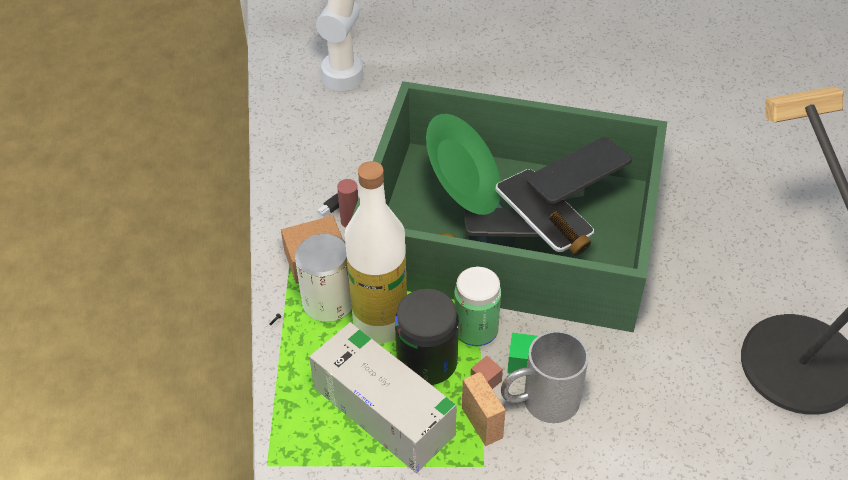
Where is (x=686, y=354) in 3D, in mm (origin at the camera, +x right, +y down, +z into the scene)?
(355, 155, 1486)

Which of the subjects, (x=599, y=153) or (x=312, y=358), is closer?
(x=312, y=358)

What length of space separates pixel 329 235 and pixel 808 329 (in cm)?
66.1

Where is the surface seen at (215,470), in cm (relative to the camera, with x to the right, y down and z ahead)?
(-43.2, 47.8, 227.4)

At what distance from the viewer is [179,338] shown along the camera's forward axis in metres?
2.491

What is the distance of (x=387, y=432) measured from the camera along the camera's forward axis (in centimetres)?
135.9

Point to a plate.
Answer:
(463, 163)

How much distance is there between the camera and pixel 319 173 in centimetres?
171.1

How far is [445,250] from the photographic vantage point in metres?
1.471

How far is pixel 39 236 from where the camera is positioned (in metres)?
2.692

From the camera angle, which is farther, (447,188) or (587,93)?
(587,93)

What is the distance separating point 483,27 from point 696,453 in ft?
2.890

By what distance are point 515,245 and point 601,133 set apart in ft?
0.701

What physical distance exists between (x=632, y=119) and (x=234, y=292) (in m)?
1.259

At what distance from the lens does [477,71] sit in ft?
6.111

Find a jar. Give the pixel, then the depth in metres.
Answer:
[427,334], 1.370 metres

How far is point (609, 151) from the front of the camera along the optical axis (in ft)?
5.209

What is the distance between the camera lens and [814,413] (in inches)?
55.73

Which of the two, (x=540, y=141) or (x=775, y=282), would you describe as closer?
(x=775, y=282)
